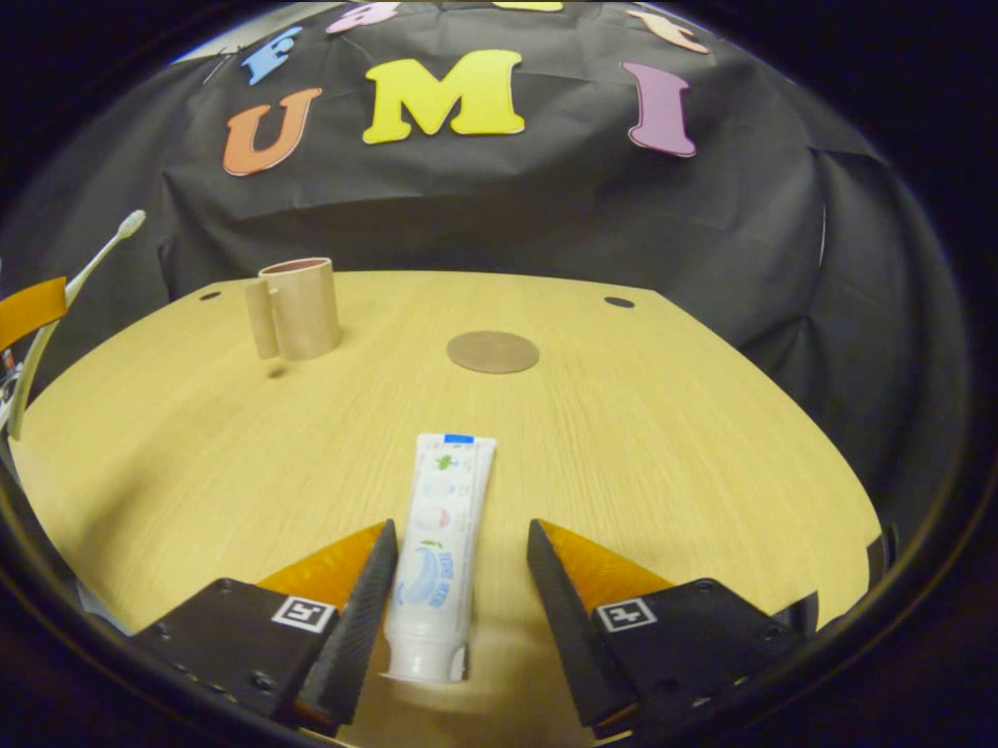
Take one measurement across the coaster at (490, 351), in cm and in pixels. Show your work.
Physical size ≈ 9.1 cm
Edge pixels: (447, 348), (538, 355)
Size in pixels = √((538 - 447)² + (355 - 348)²) = 91 px
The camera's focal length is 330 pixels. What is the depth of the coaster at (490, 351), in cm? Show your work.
Distance from the camera = focal length × physical size / size in pixels = 330 × 9.1 / 91 = 33.0 cm
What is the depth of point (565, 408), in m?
0.251
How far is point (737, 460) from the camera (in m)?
0.191
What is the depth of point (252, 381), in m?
0.270
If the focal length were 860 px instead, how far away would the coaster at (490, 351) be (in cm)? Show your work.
Distance from the camera = focal length × physical size / size in pixels = 860 × 9.1 / 91 = 86.0 cm
